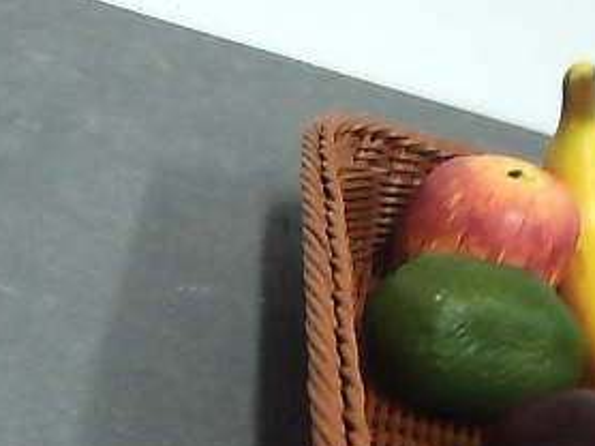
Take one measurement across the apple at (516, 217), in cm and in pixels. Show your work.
True size ≈ 6.5 cm
Edges: (409, 200), (578, 228)
Apparent size = √((578 − 409)² + (228 − 200)²) = 171 px
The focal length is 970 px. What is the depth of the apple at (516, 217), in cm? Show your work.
Depth = focal length × true size / apparent size = 970 × 6.5 / 171 = 36.9 cm
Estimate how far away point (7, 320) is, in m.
0.352
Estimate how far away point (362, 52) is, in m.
0.702
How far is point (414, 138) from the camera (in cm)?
44.5
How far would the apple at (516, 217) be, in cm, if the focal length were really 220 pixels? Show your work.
Depth = focal length × true size / apparent size = 220 × 6.5 / 171 = 8.4 cm
